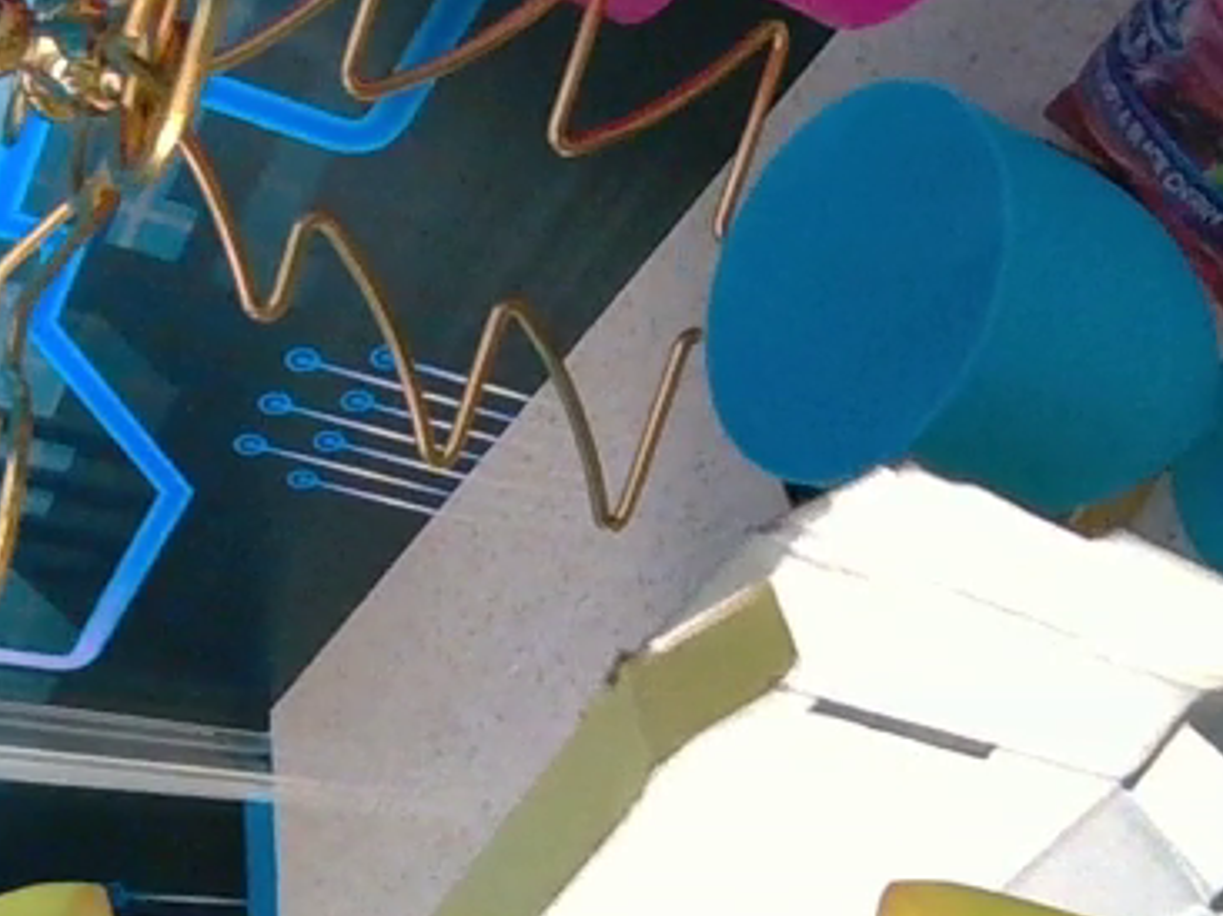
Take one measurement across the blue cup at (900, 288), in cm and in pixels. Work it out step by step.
True size ≈ 10.0 cm
Endpoints: (720, 267), (1211, 324)
Size in pixels = √((1211 - 720)² + (324 - 267)²) = 494 px
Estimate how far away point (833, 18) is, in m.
0.310
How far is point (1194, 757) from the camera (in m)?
0.263
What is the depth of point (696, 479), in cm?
56.4
